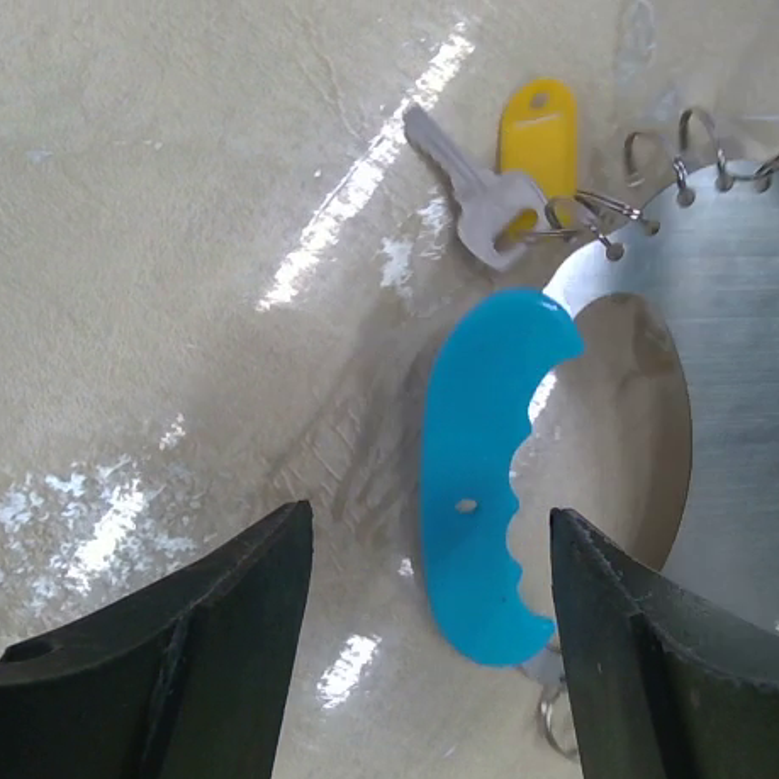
Suppose the image is rotated 180 degrees. Which of the blue segment or the yellow-tagged key @ column 540, row 124 would end up nearer the bottom edge? Answer in JSON. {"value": "the yellow-tagged key"}
If a banner gradually covered the image from the top down, which of the blue segment or the yellow-tagged key @ column 540, row 124 would be hidden first? Answer in JSON. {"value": "the yellow-tagged key"}
